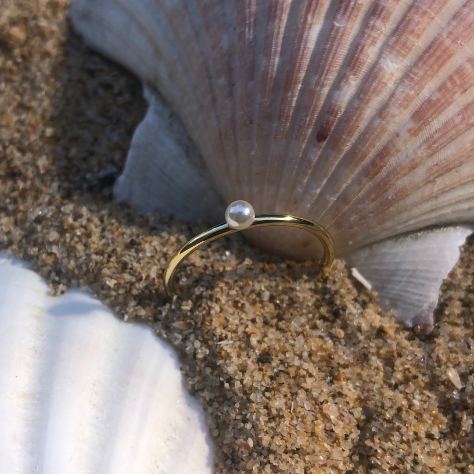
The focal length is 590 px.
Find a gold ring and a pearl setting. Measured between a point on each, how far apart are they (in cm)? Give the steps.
Gold ring: at (242, 223), depth ≈ 6.6 cm
Pearl setting: at (240, 215), depth ≈ 6.6 cm
Offset across the image ≈ 0.1 cm
Depth offset = 6.6 - 6.6 = 0.0 cm
Distance = √(offset across the image² + depth offset²) = √(0.1² + 0.0²) = 0.1 cm
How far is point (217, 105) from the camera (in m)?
0.075
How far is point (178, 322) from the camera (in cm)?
7.3
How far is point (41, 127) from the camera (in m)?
0.084
